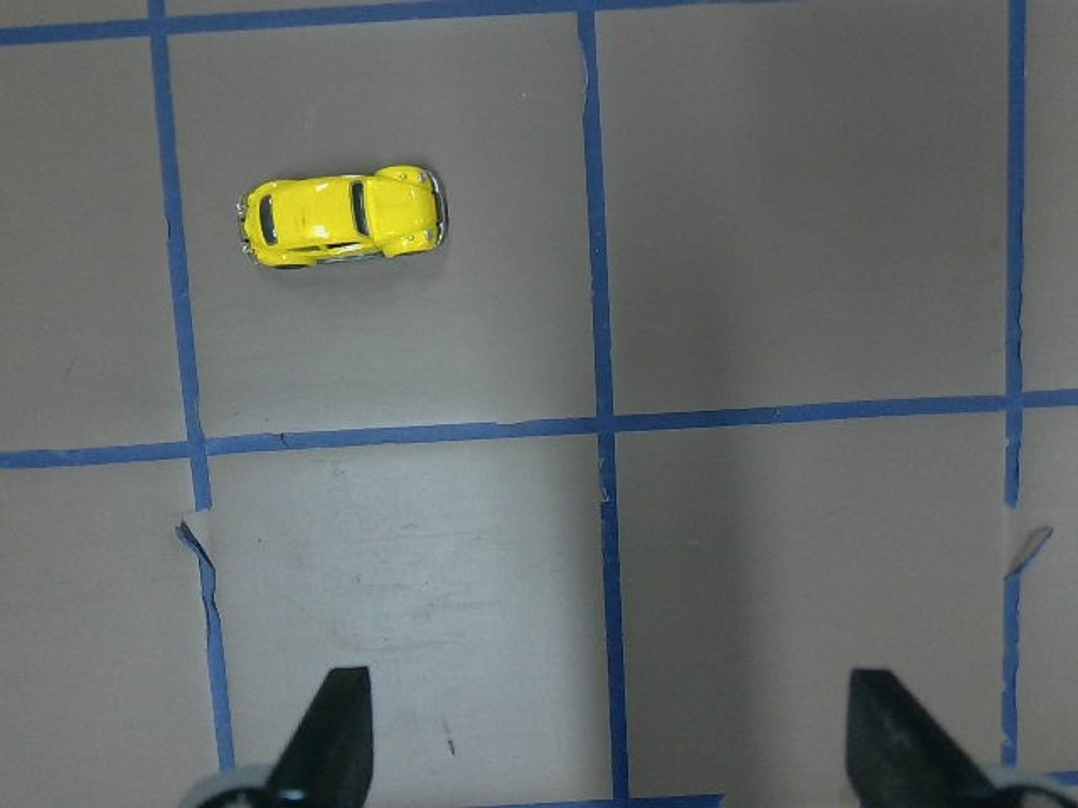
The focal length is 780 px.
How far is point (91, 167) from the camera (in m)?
0.446
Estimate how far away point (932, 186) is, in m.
0.447
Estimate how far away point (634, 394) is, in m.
0.461
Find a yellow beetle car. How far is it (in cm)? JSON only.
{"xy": [297, 223], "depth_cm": 41.9}
